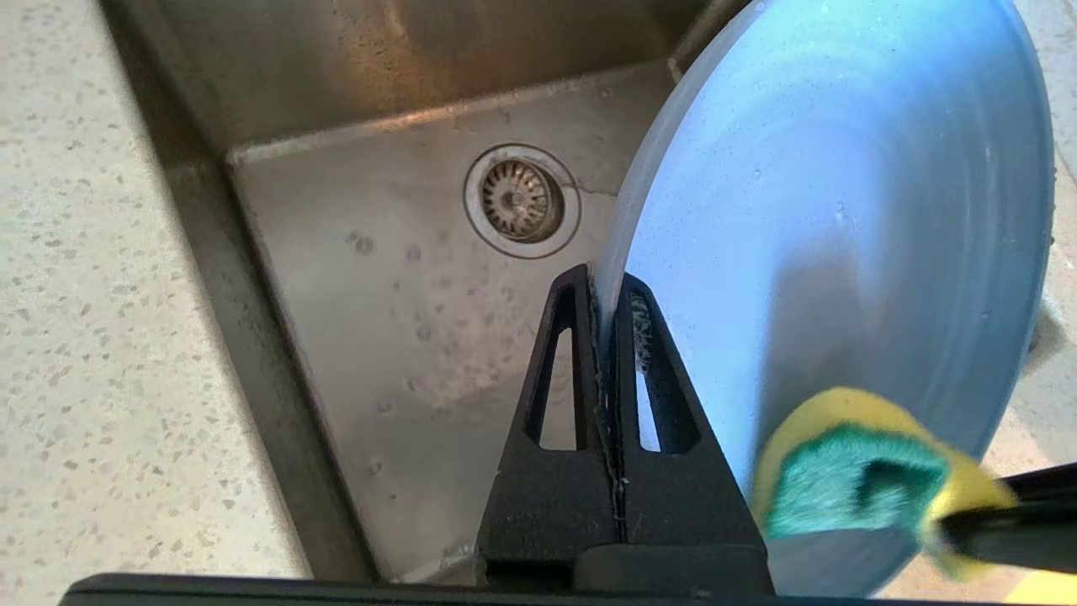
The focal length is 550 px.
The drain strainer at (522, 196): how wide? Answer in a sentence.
That'd be about 11.8 centimeters.
